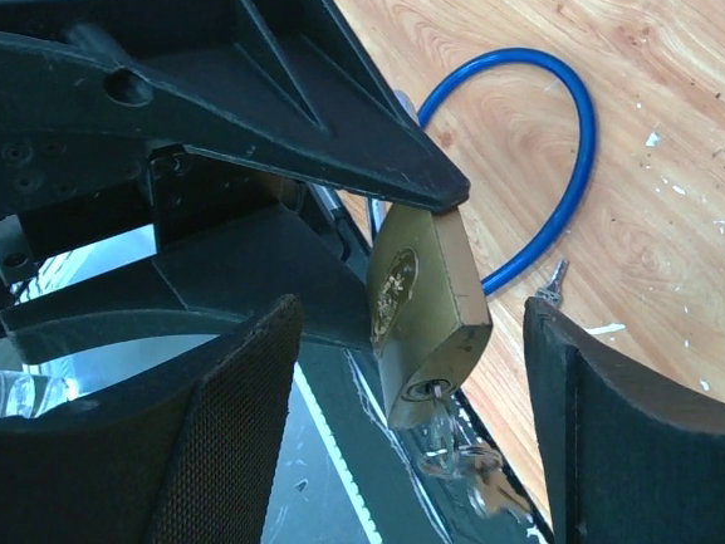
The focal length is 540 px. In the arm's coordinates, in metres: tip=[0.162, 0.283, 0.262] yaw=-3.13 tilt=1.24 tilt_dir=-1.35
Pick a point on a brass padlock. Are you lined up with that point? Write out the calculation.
Brass padlock: at (430, 314)
Spot straight below the gripper: (413, 310)
Error right in the image ≈ 0.012 m
Error up in the image ≈ -0.004 m
Image right, in the arm's axes = (cos(yaw), sin(yaw)) = (cos(-3.13), sin(-3.13)) = (-1.000, -0.012)
Image up, in the arm's axes = (-sin(yaw), cos(yaw)) = (0.012, -1.000)
Move = error right × image right + error up × image up = 0.012 × (-1.000, -0.012) + (-0.004) × (0.012, -1.000) = (-0.012, 0.004) m
New position = tip + move = (0.162, 0.283) + (-0.012, 0.004) = (0.150, 0.287) m
Length of the move = √((-0.012)² + 0.004²) = 0.013 m
Lined up (within 0.02 m)? 0.013 < 0.02, so yes
